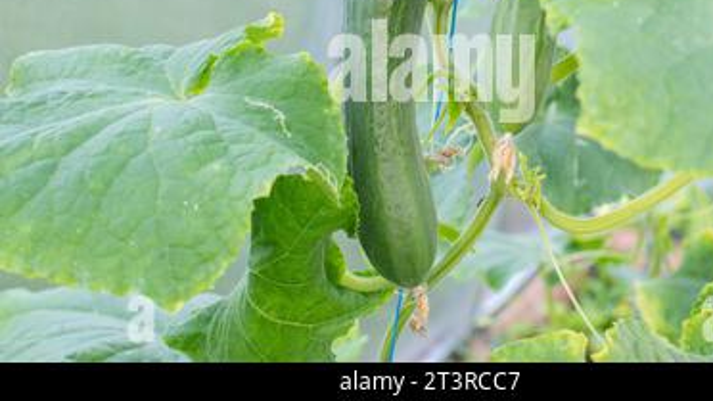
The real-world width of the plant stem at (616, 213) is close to 8 millimeters.
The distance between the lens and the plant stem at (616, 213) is 715 millimeters.
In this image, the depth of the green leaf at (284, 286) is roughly 664 millimeters.
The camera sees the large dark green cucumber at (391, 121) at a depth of 669 millimeters.
